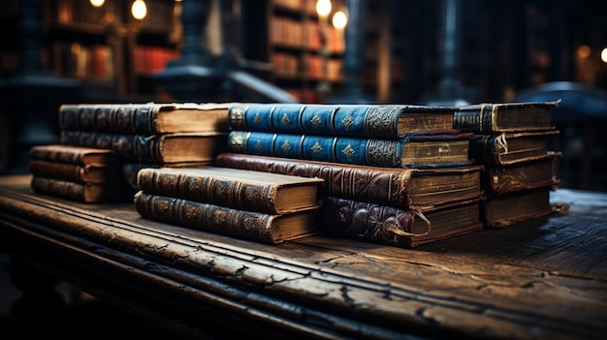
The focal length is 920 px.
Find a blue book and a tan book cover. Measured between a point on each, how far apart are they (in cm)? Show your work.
Blue book: at (356, 148), depth ≈ 109.1 cm
Tan book cover: at (234, 188), depth ≈ 107.1 cm
Difference across the image ≈ 15.1 cm
Depth difference = 109.1 - 107.1 = 2.0 cm
Distance = √(difference across the image² + depth difference²) = √(15.1² + 2.0²) = 15.2 cm
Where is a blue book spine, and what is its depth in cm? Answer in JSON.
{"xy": [316, 119], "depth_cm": 113.7}
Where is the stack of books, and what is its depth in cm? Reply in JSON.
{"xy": [367, 166], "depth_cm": 107.8}
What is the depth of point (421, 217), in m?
1.02
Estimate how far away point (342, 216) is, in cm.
107.9
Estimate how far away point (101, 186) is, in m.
1.35
